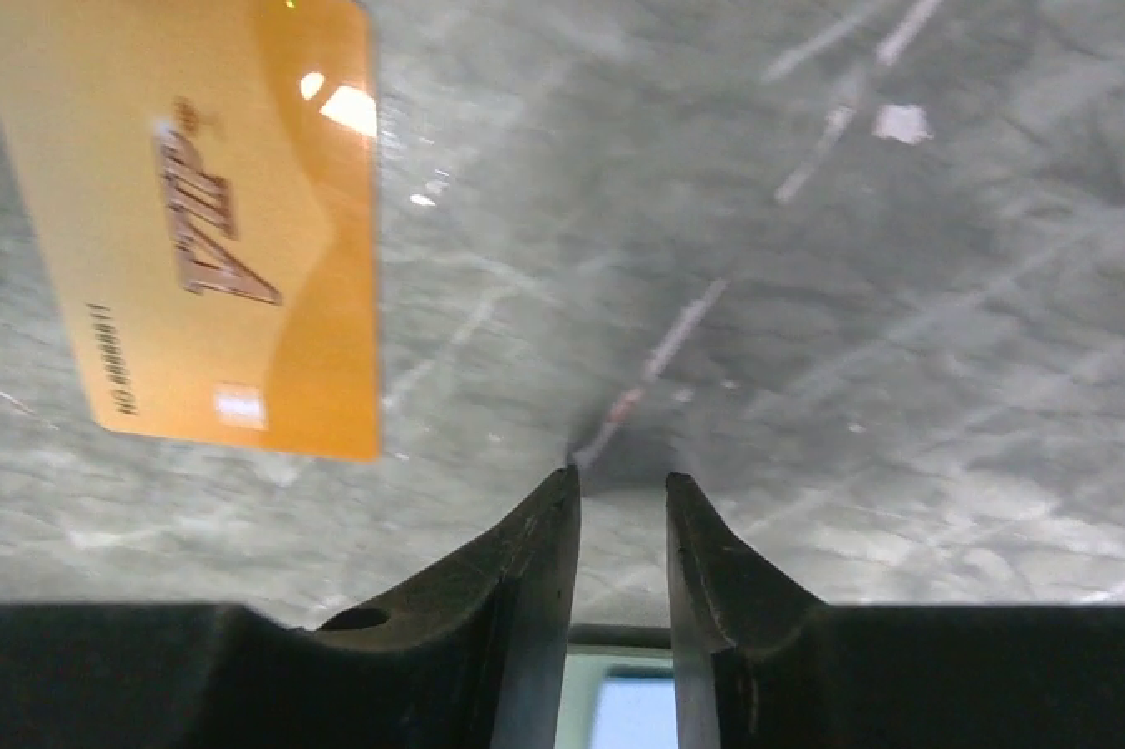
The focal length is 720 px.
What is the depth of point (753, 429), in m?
0.146
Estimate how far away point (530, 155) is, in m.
0.112
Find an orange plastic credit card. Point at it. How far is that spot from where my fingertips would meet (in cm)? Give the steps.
Where the fingertips would meet: pixel (619, 486), depth: about 14.9 cm
Orange plastic credit card: pixel (186, 108), depth: about 10.6 cm
Forward = object depth - fingertip depth = 10.6 - 14.9 = -4.3 cm
Right of the fingertips: about -6.3 cm
Down from the fingertips: about -6.1 cm
Total distance = sqrt(forward^2 + right^2 + down^2) = sqrt((-4.3)^2 + (-6.3)^2 + (-6.1)^2) = 9.8 cm
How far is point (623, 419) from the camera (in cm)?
14.4
